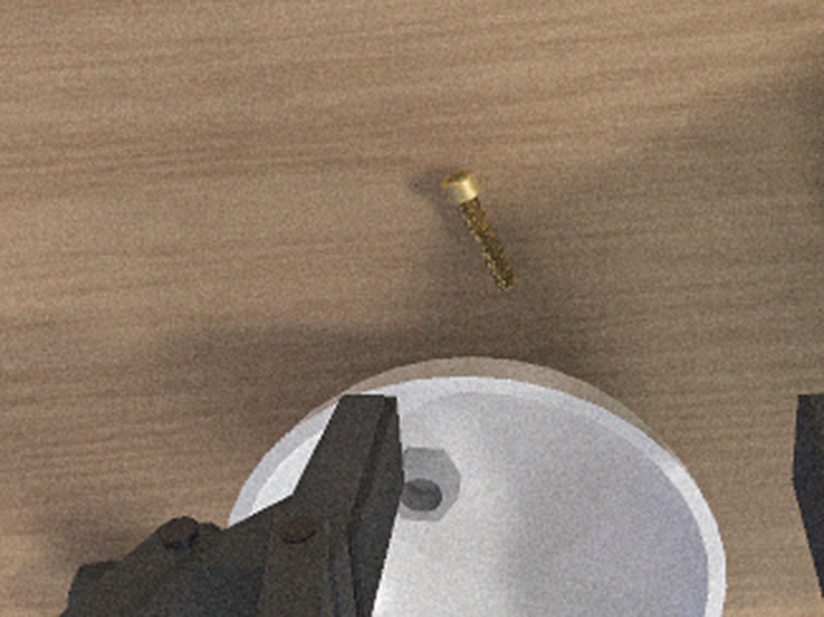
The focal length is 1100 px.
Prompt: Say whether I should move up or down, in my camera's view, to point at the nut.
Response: Down, in the image.

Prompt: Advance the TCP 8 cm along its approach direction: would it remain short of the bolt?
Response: No.

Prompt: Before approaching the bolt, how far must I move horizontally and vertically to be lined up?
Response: Slide 2.2 cm left and 2.1 cm up.

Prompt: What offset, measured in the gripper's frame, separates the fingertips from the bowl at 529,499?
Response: Looks like 1.3 cm left, 4.4 cm down and 3.9 cm forward.

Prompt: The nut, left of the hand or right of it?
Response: left

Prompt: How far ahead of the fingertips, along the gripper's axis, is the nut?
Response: About 3.1 cm along the axis.

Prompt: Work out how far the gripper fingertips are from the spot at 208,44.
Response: 9.4 cm, roughly.

